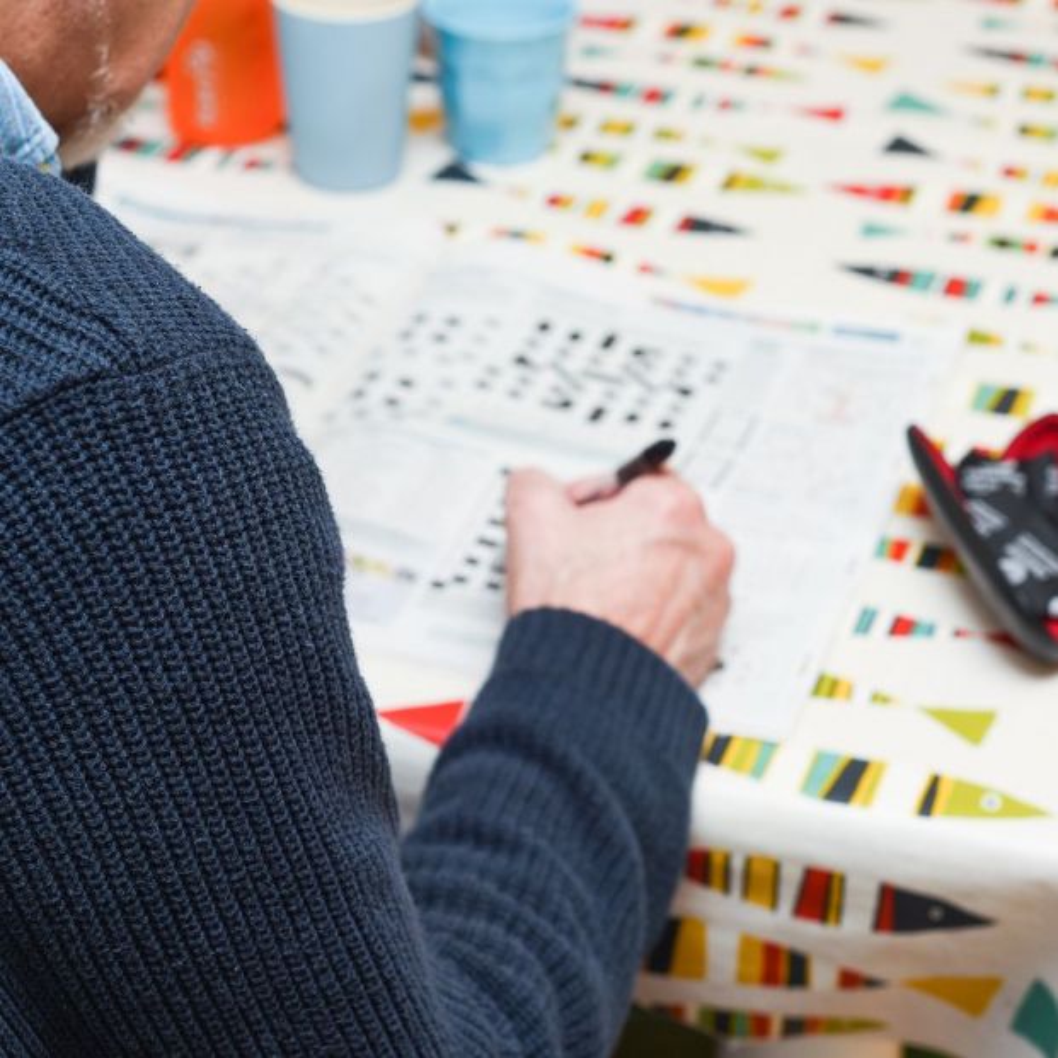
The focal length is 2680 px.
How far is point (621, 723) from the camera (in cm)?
110.8
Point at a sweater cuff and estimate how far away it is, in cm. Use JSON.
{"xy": [607, 682], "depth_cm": 112.5}
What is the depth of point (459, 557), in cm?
122.8
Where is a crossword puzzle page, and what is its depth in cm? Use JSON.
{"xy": [568, 409], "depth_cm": 132.6}
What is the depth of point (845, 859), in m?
1.10
